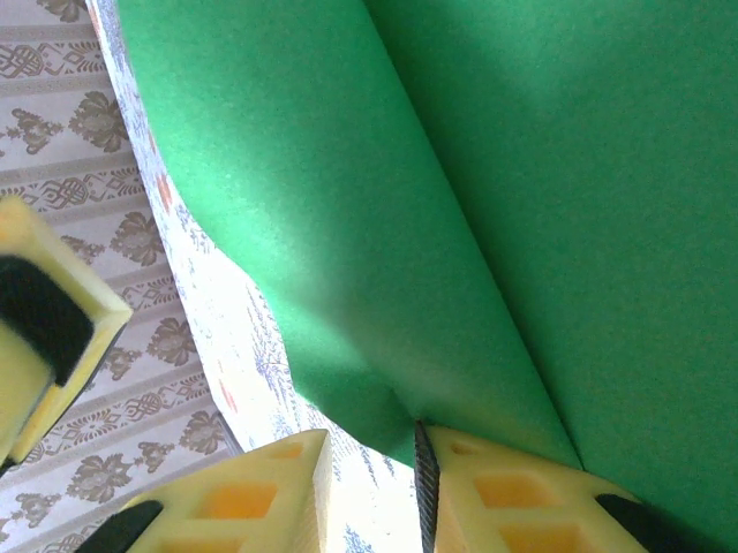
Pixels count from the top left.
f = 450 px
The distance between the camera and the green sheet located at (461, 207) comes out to 7 centimeters.
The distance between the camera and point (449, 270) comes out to 7 centimeters.
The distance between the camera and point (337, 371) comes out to 9 centimeters.
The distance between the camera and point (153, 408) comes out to 60 centimeters.
